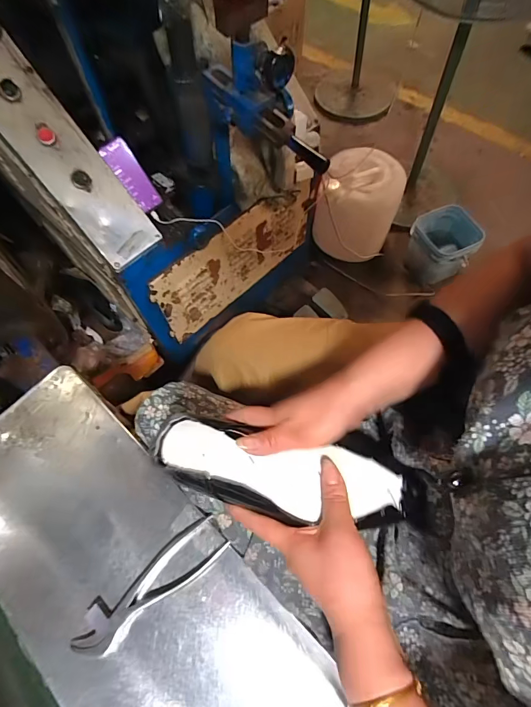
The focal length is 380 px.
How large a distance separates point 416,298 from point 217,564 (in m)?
1.292

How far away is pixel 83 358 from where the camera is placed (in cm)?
100.9

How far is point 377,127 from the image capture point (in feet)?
6.319

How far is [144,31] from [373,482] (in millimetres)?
895

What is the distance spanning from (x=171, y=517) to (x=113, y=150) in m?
0.756

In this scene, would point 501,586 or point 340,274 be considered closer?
point 501,586

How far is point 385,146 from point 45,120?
5.642 ft

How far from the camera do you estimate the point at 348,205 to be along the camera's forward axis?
132.0cm

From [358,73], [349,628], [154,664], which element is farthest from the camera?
[358,73]

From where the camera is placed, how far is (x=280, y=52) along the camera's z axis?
0.556 metres

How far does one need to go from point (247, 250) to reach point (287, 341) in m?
0.617

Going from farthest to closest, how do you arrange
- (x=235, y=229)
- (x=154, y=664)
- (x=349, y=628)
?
(x=235, y=229), (x=154, y=664), (x=349, y=628)

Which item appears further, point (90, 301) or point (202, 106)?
point (90, 301)

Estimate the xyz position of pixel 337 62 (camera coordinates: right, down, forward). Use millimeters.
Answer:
(430, -1742, 2250)

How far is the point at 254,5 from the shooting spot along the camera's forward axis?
52.2cm

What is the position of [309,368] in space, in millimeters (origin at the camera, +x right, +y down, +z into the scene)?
(59, 20, 499)

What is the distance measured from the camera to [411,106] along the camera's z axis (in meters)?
2.003

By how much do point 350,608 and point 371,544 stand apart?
0.121m

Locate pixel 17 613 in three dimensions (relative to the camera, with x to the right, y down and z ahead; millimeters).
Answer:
(-278, 292, 422)

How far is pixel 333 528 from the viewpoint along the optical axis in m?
0.306

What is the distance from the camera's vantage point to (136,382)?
102.1 cm

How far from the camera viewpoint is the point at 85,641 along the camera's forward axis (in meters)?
0.407

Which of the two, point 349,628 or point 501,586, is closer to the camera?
point 501,586
